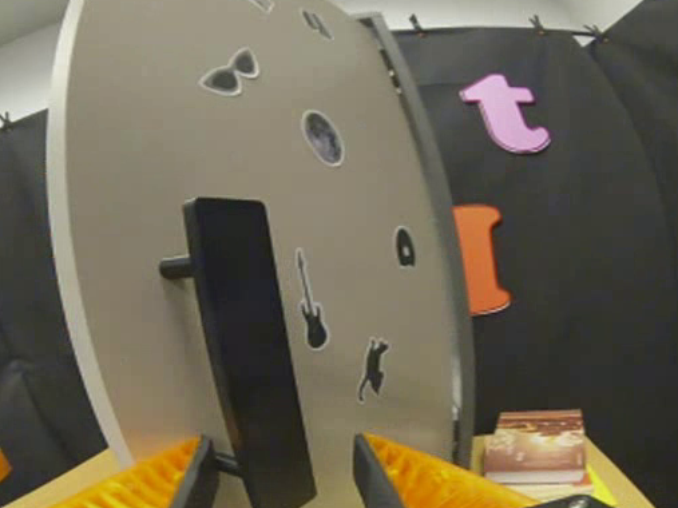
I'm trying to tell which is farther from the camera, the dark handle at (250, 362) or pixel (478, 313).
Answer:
That would be pixel (478, 313).
